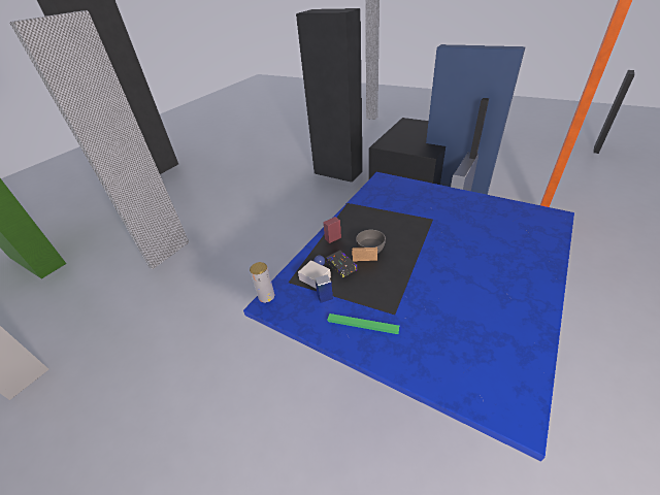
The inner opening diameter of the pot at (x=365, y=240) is 10.0 cm.
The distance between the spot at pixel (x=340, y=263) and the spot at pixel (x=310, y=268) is 10.5 cm.
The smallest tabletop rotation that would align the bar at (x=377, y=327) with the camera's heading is 71°.
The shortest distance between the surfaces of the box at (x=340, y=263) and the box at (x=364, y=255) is 1.4 cm.
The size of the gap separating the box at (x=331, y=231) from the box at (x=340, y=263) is 8.1 cm.
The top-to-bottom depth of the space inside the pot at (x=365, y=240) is 3.5 cm.
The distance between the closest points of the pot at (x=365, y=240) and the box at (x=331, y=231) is 7.4 cm.
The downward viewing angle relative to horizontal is 40°.
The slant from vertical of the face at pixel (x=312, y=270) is 90°.
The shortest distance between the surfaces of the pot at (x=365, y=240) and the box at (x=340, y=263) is 5.9 cm.
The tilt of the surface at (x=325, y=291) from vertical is 1°.
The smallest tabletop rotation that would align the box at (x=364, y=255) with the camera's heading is 85°.
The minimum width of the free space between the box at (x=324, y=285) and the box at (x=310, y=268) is 2.4 cm.
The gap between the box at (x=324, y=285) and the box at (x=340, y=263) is 7.3 cm.
